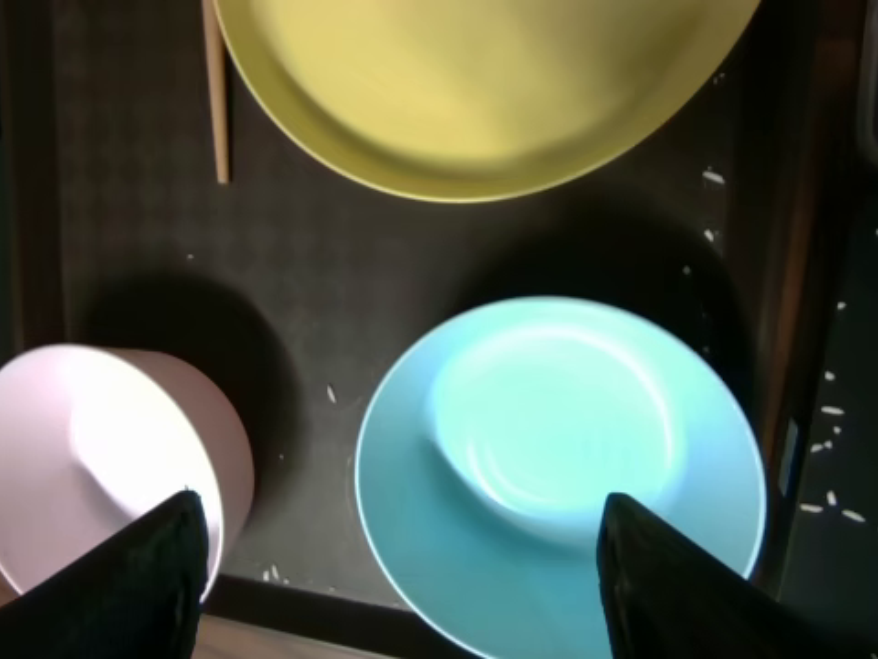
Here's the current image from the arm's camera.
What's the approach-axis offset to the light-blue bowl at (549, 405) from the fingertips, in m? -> 0.11
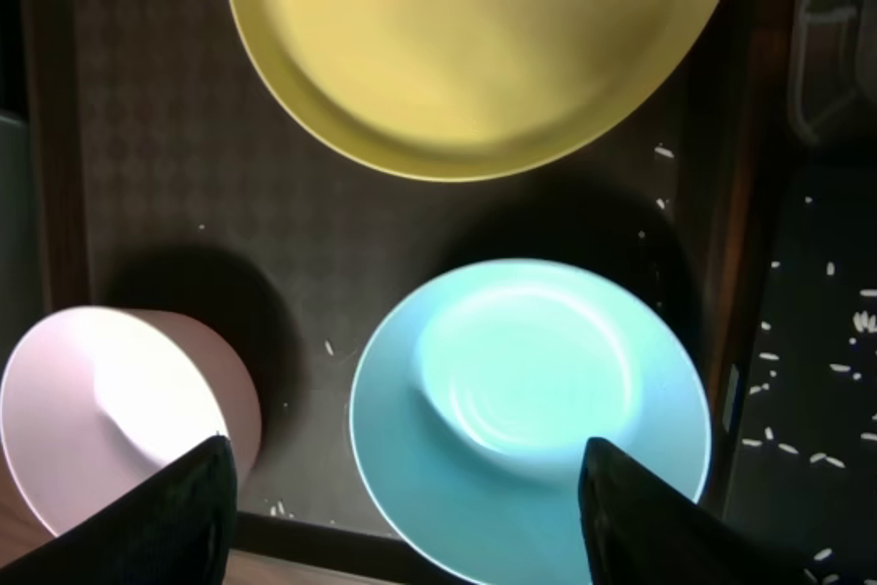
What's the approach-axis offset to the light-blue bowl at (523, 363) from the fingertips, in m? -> 0.11
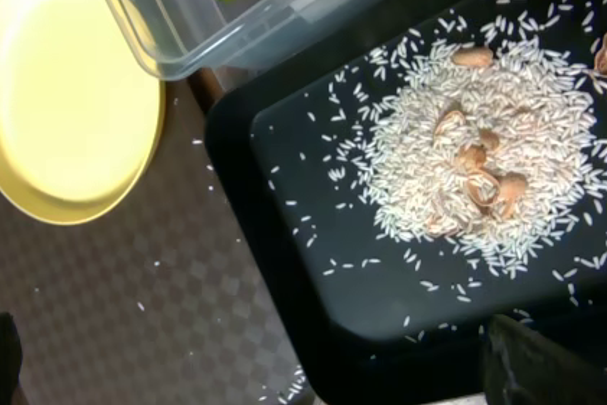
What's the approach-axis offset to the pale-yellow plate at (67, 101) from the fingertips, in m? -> 0.27
